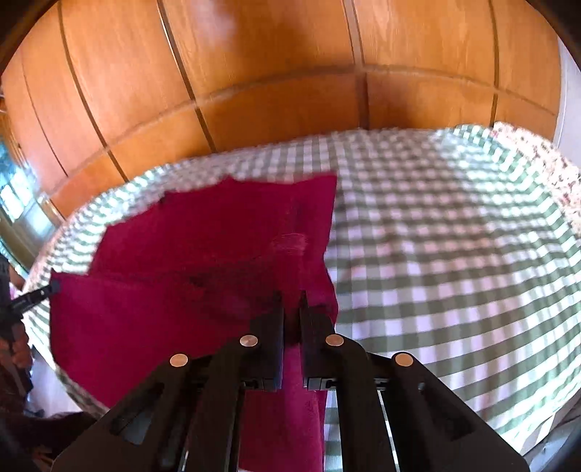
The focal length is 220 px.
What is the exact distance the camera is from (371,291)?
0.186m

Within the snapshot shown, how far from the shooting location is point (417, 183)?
0.280 metres

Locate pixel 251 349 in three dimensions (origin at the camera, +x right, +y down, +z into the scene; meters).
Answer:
(-0.014, 0.039, 0.069)

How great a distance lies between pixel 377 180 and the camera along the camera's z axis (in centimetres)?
29.9

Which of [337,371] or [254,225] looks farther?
[254,225]

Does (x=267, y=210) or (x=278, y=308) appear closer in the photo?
(x=278, y=308)

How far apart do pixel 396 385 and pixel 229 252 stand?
19.8 cm

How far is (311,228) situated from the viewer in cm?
23.5

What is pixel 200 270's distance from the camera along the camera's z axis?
0.706 feet

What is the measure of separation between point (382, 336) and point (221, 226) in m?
0.204

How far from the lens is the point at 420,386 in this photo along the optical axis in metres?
0.050

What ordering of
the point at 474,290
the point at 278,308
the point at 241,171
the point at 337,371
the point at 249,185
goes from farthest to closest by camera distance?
1. the point at 241,171
2. the point at 249,185
3. the point at 474,290
4. the point at 278,308
5. the point at 337,371

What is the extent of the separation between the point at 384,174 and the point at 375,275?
0.179 metres

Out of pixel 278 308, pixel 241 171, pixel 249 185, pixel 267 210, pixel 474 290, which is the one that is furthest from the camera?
pixel 241 171

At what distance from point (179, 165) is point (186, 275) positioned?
1.376ft

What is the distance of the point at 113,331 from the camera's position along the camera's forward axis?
180 mm

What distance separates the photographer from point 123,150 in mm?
570

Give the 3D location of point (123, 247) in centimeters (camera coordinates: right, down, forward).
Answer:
(-27.7, 1.7, 29.7)

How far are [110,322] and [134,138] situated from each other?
0.611 metres

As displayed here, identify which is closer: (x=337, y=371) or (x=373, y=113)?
(x=337, y=371)

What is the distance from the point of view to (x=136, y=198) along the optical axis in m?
0.438

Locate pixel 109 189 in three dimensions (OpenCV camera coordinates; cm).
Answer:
(-67.3, -17.7, 61.9)

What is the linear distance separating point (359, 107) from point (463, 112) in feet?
0.935
